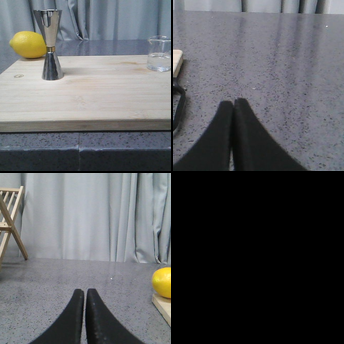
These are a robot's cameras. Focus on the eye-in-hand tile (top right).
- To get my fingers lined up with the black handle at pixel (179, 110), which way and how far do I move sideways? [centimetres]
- Around 5.5 cm to the left.
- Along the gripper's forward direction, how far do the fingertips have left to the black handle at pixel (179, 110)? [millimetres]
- 116 mm ahead.
